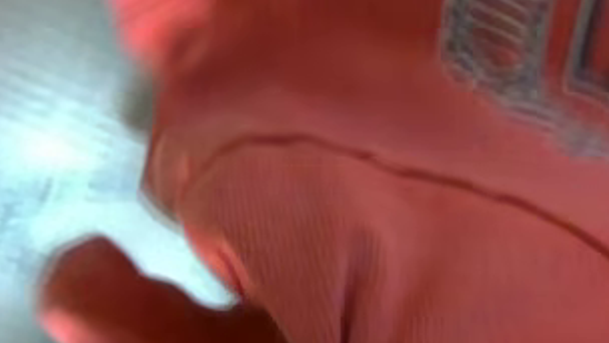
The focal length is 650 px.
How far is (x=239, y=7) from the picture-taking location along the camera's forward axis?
222 millimetres

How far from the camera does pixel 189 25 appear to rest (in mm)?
223

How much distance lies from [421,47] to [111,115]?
0.11 meters

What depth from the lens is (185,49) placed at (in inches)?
8.85

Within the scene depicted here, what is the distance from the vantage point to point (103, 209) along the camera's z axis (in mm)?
241

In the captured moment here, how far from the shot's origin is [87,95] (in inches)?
8.91

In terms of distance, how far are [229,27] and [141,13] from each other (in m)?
0.03

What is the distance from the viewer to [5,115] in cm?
22.4

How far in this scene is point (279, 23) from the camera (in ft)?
0.74

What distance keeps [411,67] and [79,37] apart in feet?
0.38

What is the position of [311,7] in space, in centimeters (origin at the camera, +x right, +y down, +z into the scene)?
(0.3, -5.8, 22.7)

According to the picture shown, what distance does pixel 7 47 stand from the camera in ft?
0.71

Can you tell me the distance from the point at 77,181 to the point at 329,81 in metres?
0.10

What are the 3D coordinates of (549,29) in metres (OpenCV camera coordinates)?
(0.094, -0.055, 0.242)

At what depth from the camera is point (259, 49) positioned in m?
0.23

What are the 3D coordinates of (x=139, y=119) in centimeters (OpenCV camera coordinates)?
(-5.8, -1.9, 23.2)

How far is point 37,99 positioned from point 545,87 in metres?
0.19
